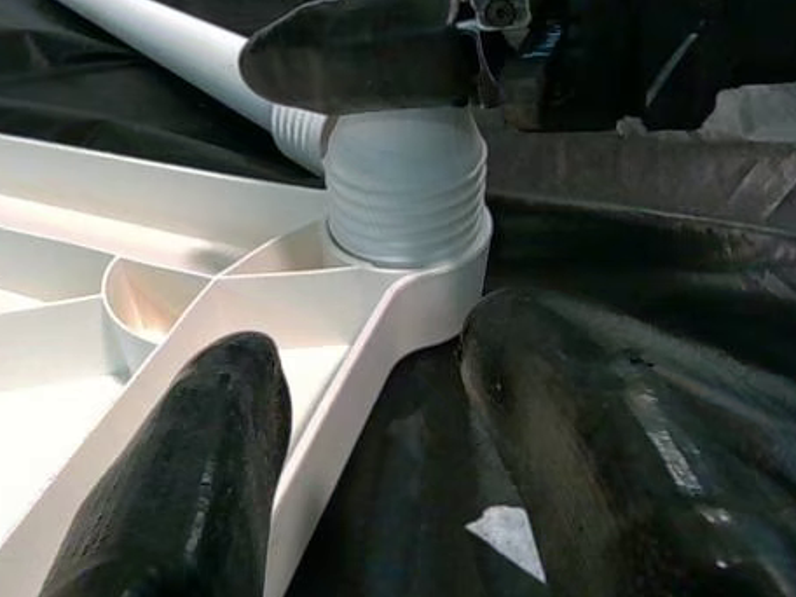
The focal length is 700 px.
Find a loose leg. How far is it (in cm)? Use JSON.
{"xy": [159, 35], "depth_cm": 35.2}
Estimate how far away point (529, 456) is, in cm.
8.1
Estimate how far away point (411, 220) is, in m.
0.191
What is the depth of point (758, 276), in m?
0.213
